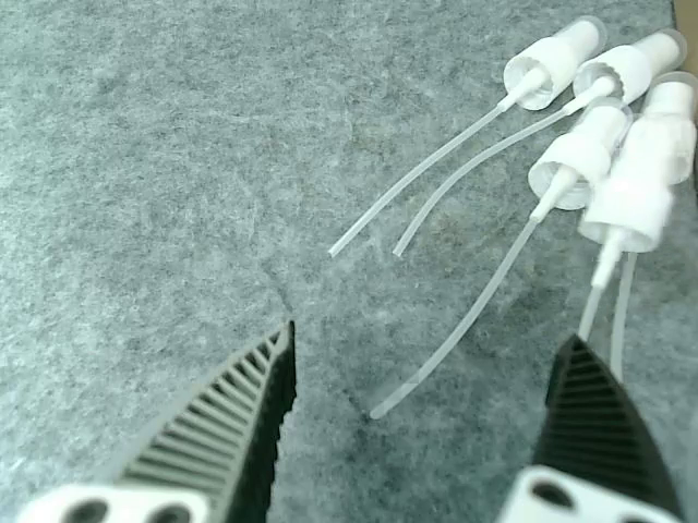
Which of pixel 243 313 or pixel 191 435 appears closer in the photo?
pixel 191 435

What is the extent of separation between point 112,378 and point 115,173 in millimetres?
82

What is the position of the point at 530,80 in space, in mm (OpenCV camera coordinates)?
(70, -73, 190)

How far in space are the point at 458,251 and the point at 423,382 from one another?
49 millimetres

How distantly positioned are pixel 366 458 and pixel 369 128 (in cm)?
12.4

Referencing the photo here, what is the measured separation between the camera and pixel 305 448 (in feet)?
0.506

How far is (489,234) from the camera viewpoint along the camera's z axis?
7.03 inches

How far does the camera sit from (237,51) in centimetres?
21.6

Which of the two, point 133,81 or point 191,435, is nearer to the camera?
point 191,435

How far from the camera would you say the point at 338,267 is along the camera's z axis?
178 millimetres

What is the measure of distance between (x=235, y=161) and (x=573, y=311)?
13.7cm

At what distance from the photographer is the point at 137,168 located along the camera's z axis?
19.8cm

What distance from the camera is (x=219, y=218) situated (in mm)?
188

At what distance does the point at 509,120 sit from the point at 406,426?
123 millimetres

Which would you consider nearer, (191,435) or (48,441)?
(191,435)

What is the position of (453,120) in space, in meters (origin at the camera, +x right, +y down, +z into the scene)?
(0.042, -0.059, 0.196)

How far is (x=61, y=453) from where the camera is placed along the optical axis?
162 millimetres

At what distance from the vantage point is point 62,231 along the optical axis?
19.1 centimetres

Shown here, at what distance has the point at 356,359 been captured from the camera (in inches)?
6.56

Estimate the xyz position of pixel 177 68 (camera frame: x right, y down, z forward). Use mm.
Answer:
(-74, -87, 215)

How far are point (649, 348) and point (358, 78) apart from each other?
14.9 centimetres
